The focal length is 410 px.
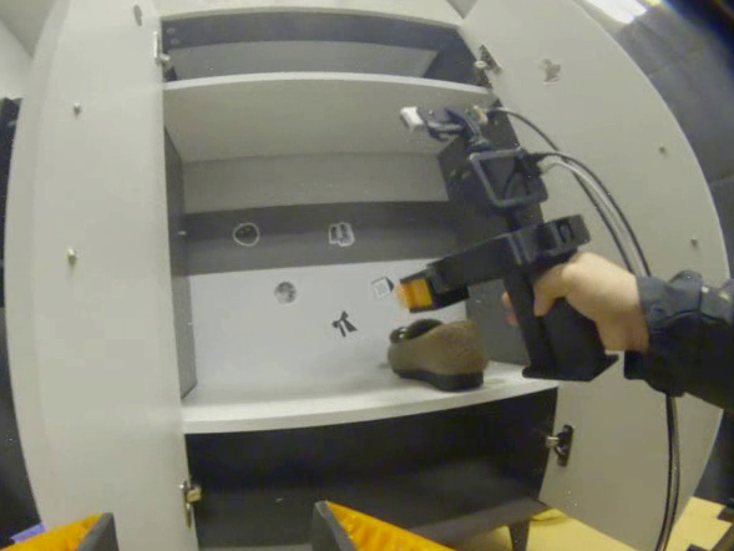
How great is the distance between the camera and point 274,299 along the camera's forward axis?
0.68m

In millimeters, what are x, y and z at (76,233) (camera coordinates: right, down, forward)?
(-151, -30, 170)

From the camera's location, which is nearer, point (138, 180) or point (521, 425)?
point (138, 180)

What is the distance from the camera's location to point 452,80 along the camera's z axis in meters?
0.66

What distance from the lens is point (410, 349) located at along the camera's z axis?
0.54m

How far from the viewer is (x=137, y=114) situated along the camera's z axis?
0.32m

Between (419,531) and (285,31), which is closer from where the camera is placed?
(419,531)

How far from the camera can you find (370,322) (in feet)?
2.35

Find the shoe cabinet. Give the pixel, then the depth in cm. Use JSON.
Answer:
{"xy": [304, 23], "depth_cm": 55.8}

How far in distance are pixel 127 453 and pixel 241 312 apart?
18.66 inches

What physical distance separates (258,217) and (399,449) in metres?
0.54

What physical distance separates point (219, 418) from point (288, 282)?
1.148 feet

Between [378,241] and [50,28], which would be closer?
[50,28]

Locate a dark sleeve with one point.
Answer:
[717,340]

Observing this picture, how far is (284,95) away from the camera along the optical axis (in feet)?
1.73

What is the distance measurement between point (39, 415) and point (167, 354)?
243mm

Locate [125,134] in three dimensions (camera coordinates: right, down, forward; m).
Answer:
(-0.190, -0.145, 0.274)

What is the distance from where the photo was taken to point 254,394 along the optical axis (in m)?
0.52

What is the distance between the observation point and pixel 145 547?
0.19 metres
